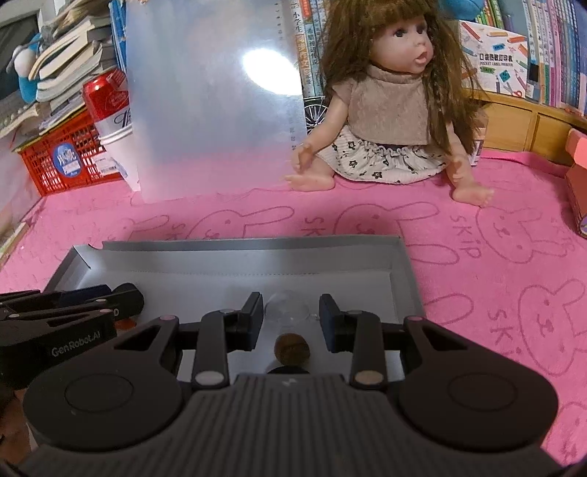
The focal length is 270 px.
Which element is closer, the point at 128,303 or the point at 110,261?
the point at 128,303

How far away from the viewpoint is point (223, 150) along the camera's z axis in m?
0.309

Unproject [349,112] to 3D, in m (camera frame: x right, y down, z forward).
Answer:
(0.065, -0.133, 0.276)

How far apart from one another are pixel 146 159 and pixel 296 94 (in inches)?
8.18

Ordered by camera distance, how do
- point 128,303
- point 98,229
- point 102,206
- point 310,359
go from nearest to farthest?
point 310,359, point 128,303, point 98,229, point 102,206

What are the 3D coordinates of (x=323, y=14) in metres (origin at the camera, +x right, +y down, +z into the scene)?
(0.042, -0.278, 0.263)

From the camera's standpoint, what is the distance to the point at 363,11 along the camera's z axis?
17.1 centimetres

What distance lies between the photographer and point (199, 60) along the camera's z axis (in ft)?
0.903

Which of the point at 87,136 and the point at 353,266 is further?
the point at 87,136

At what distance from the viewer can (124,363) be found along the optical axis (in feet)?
0.179

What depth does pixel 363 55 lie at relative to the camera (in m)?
0.212

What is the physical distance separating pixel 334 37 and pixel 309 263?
21.7cm

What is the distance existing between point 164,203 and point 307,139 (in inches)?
7.55

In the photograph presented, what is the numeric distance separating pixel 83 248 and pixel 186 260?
129mm

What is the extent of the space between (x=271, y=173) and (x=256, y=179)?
0.019 meters

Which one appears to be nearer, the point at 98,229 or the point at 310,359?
the point at 310,359

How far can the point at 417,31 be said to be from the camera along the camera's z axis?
0.179 m

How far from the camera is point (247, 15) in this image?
0.827 feet

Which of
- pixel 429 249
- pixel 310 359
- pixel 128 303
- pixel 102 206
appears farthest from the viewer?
pixel 102 206

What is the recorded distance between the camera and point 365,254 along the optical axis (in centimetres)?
18.1

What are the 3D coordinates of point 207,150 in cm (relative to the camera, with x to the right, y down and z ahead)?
(-10.1, -10.0, 31.1)

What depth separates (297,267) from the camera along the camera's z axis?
0.635 feet

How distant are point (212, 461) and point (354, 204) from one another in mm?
248
